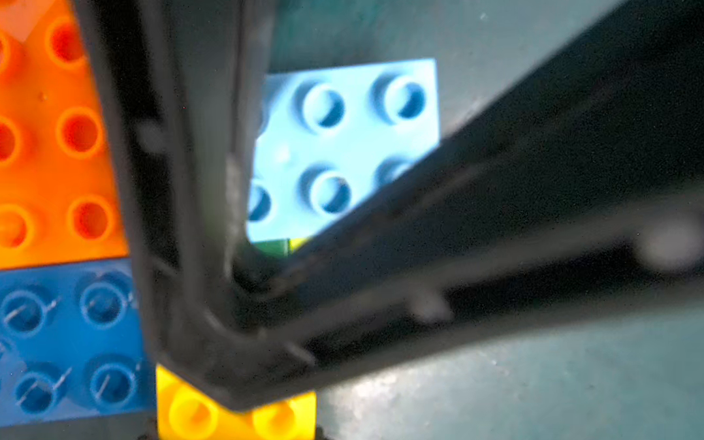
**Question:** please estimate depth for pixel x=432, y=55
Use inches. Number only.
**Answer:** 4.5

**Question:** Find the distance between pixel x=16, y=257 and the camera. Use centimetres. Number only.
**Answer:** 6.8

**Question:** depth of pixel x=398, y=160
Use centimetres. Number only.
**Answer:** 8.8

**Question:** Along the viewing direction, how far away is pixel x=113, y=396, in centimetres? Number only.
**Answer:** 7.9

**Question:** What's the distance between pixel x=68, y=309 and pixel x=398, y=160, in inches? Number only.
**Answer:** 2.8

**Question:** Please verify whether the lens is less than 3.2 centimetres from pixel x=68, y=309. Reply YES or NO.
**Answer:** NO

